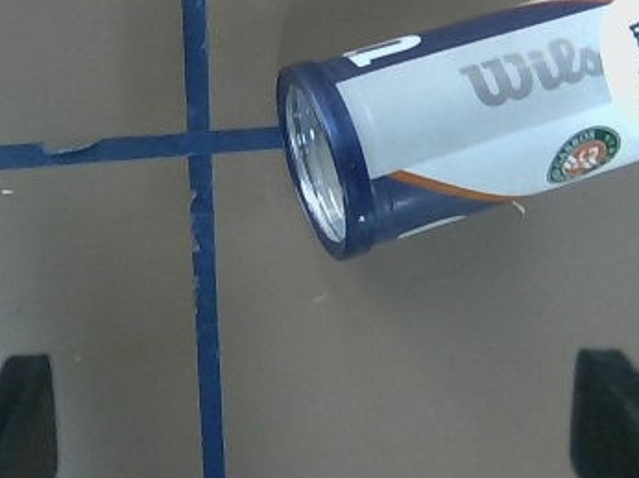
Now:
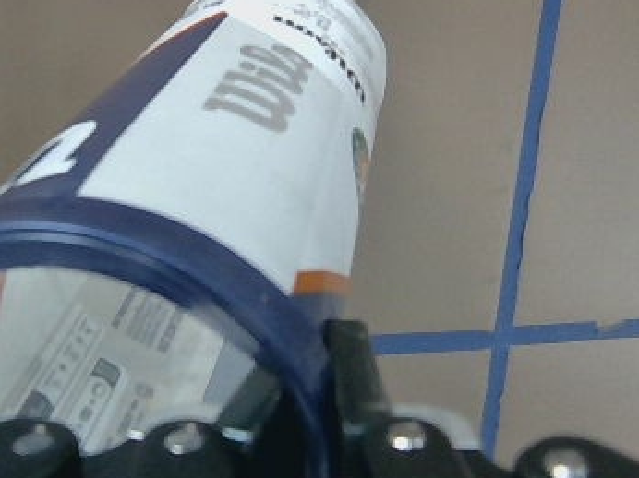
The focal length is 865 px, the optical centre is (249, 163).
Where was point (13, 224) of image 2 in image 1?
moved
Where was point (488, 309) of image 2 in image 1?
out of view
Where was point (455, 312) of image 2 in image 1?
out of view
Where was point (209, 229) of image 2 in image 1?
moved
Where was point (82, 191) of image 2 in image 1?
moved
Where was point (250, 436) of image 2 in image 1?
on the gripper
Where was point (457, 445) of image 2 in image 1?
on the gripper
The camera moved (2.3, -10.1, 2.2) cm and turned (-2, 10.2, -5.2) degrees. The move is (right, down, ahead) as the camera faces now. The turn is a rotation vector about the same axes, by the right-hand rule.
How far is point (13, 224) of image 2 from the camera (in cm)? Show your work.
In image 1: it moved, so can't triangulate
Depth by eye: about 13.4 cm
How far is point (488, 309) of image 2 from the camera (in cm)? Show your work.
In image 1: out of view, so can't triangulate
Depth by eye: about 40.8 cm
